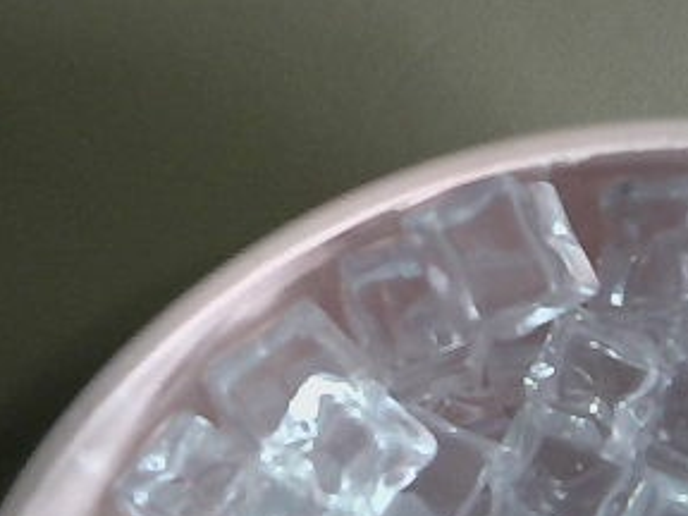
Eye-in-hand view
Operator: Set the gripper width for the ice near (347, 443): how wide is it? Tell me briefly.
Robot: Roughly 23 mm.
